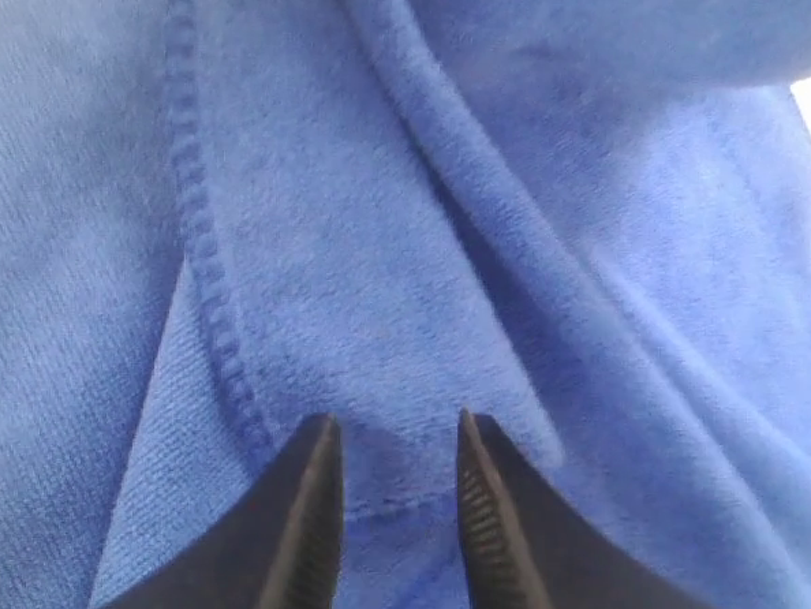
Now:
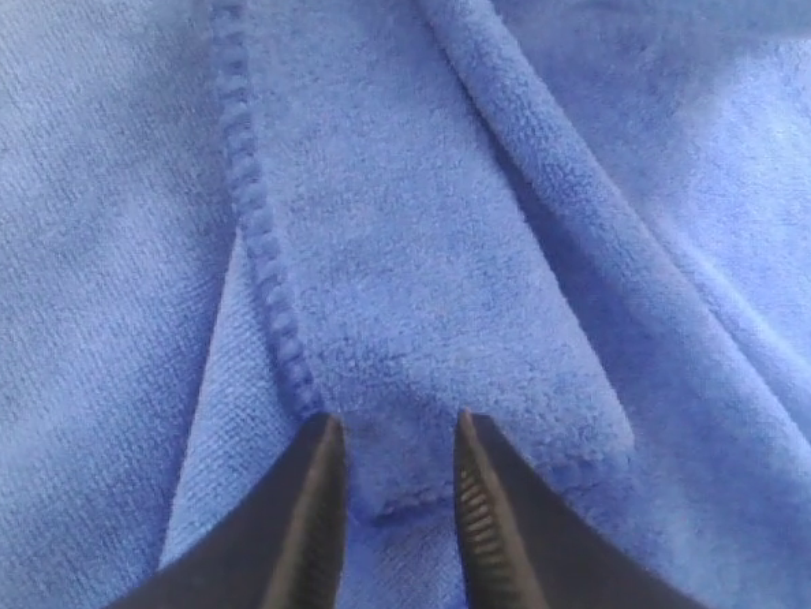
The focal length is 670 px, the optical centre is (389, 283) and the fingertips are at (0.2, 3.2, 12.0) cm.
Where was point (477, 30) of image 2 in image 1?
[417, 75]
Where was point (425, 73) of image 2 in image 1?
[368, 112]
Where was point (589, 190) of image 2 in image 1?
[520, 223]
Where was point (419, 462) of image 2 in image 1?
[357, 479]
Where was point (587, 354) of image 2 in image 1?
[519, 375]
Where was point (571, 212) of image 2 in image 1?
[504, 243]
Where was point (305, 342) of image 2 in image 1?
[246, 359]
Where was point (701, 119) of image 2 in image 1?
[632, 160]
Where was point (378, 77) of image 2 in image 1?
[324, 114]
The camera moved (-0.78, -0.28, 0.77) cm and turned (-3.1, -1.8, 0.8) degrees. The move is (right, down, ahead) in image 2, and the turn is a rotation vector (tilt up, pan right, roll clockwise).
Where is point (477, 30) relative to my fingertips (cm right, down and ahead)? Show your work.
Match in image 1: (417, 75)
Lens distortion: small
Corrected for the turn = (417, 75) rotated by (3.1, 1.8, -0.8) degrees = (436, 34)
Shift in x = 436 - 477 = -41 px
Pixels from centre = 436 - 389 = 47 px
Depth = (focal length * move right - pixels from centre * move ahead) / shift = (670 * (-0.78) - 47 * 0.77) / (-41) = (-522.6 - 36.19) / (-41) = -558.79 / (-41) = 13.6 cm
Right of the camera = (x - centre x) * depth / focal length = (477 - 389) * 13.6 / 670 = 1.8 cm
Down from the camera = (y - centre y) * depth / focal length = (30 - 283) * 13.6 / 670 = -5.1 cm
Offset = (right, down, depth) - fingertips = (1.8, -5.1, 13.6) - (0.2, 3.2, 12.0) = (1.6, -8.3, 1.6) cm
Between the fingers? no
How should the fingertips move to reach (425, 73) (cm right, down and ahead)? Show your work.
Match in image 1: (368, 112)
Lens distortion: small
Corrected for the turn = (368, 112) rotated by (3.1, 1.8, -0.8) degrees = (386, 73)
Shift in x = 386 - 425 = -39 px
Pixels from centre = 386 - 389 = -3 px
Depth = (focal length * move right - pixels from centre * move ahead) / shift = (670 * (-0.78) - (-3) * 0.77) / (-39) = (-522.6 - (-2.31)) / (-39) = -520.29 / (-39) = 13.3 cm
Right of the camera = (x - centre x) * depth / focal length = (425 - 389) * 13.3 / 670 = 0.7 cm
Down from the camera = (y - centre y) * depth / focal length = (73 - 283) * 13.3 / 670 = -4.2 cm
Offset = (right, down, depth) - fingertips = (0.7, -4.2, 13.3) - (0.2, 3.2, 12.0) = (0.5, -7.4, 1.3) cm
Between the fingers? no
